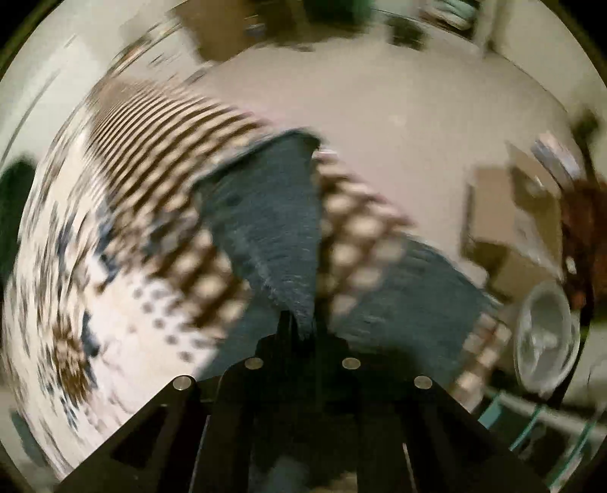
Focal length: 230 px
Query: Compute the depth of pixel (175, 357) in camera coordinates.
Result: 17.7 centimeters.
Query: what is distance of pixel (163, 370) to the camera
Result: 17.8 centimeters.
Query: Give me the depth of pixel (133, 211).
Result: 21.2 centimeters.
Query: What's the z-distance of pixel (189, 125) from the camera?
Result: 22.8 centimeters.
Query: camera to pixel (197, 231) distance pls
Result: 19.1 centimeters.
Query: How far does pixel (126, 273) lie from the point of view of this shot?
Result: 20.2 centimeters.
Query: What is the distance between the camera and pixel (138, 347)?
Result: 18.6 centimeters.
Query: how far apart pixel (163, 370) and pixel (126, 273)
Result: 11.1 centimeters.
